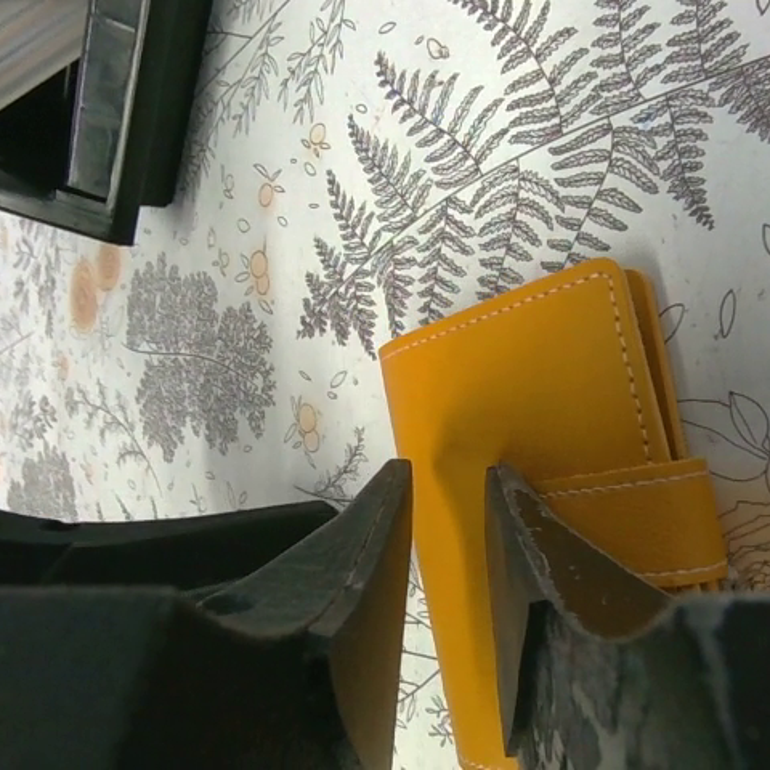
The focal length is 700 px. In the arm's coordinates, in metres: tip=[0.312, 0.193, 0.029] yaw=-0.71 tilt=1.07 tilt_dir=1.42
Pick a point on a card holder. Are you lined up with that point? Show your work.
Card holder: pixel (528, 384)
Spot straight below the gripper: (479, 472)
Error right in the picture ≈ 0.012 m
Error up in the picture ≈ 0.020 m
Picture right, in the arm's axes = (cos(yaw), sin(yaw)) = (cos(-0.71), sin(-0.71)) = (0.758, -0.652)
Picture up, in the arm's axes = (-sin(yaw), cos(yaw)) = (0.652, 0.758)
Move = error right × picture right + error up × picture up = 0.012 × (0.758, -0.652) + 0.020 × (0.652, 0.758) = (0.022, 0.007) m
Goal = tip + move = (0.312, 0.193) + (0.022, 0.007) = (0.334, 0.200) m
Length of the move = √(0.022² + 0.007²) = 0.023 m
Lined up (within 0.02 m)? 0.023 ≥ 0.02, so no
